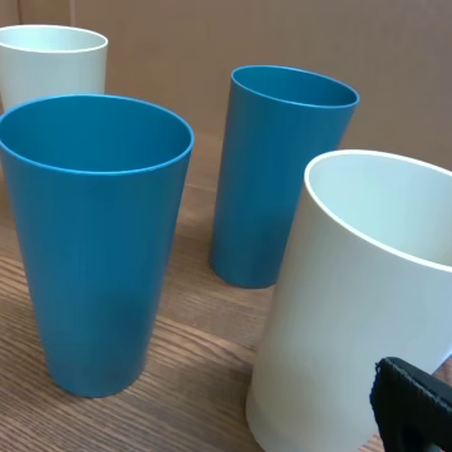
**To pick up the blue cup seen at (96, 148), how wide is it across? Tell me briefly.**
I'd say 74 mm.

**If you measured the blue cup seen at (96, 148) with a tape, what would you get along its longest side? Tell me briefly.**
close to 164 mm

